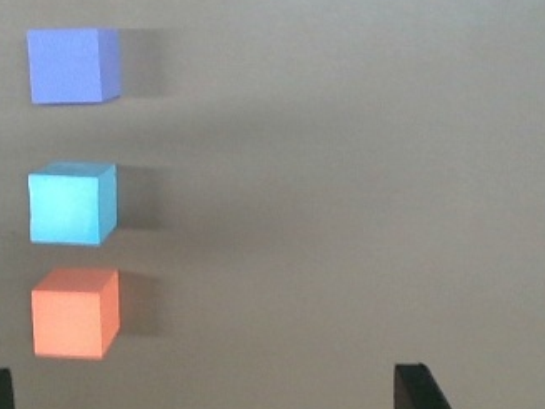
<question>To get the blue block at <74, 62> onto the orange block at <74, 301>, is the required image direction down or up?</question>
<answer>Down</answer>
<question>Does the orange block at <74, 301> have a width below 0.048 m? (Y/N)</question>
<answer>N</answer>
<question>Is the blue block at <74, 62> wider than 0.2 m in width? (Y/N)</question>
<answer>N</answer>
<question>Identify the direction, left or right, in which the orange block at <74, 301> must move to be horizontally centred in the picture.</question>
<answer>Right</answer>
